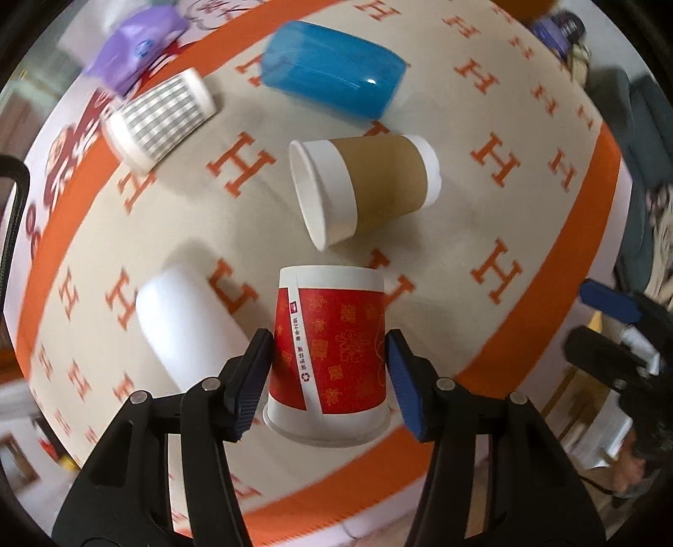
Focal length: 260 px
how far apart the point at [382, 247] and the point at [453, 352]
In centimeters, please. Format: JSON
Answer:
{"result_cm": 11.2}
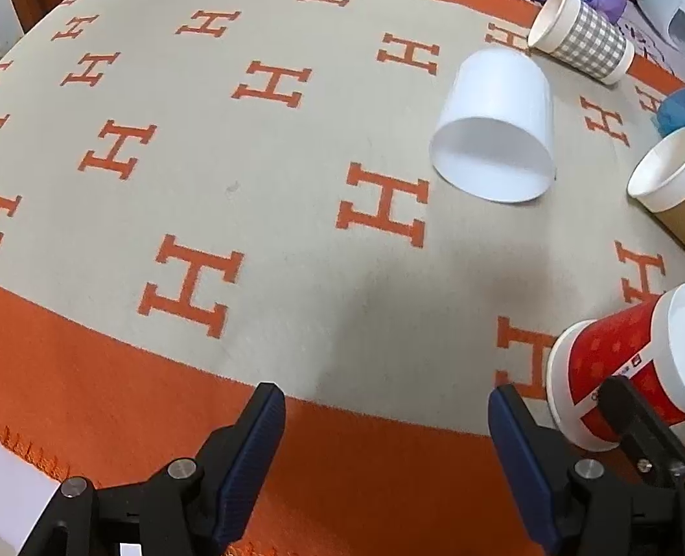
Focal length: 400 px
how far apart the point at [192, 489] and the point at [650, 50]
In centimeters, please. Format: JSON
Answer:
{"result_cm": 67.2}
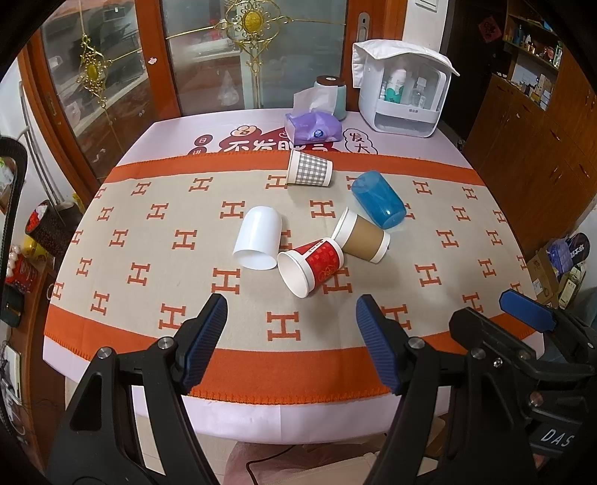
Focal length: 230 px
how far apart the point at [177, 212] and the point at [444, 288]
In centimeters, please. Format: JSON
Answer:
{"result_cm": 55.0}
